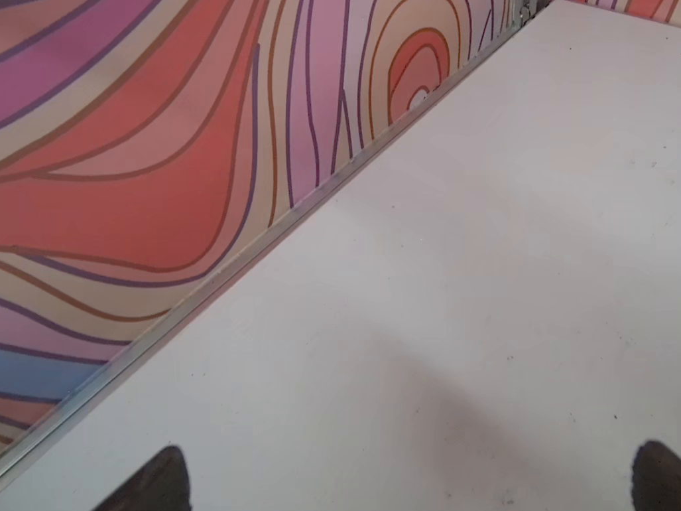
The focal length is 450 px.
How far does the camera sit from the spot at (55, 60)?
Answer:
Approximately 23.1 centimeters
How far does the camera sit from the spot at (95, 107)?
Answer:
Approximately 25.4 centimeters
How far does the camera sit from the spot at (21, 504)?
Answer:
Approximately 25.0 centimeters
